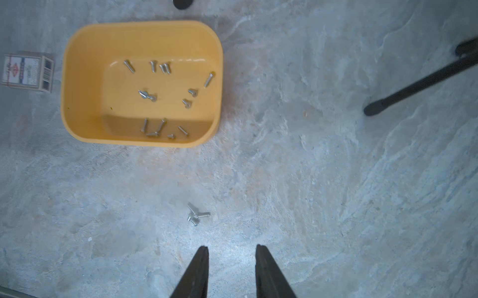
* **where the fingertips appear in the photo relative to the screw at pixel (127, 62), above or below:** Below
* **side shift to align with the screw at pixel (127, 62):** 19.7 cm to the left
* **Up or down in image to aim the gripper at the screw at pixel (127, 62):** Up
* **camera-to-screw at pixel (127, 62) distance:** 31.0 cm
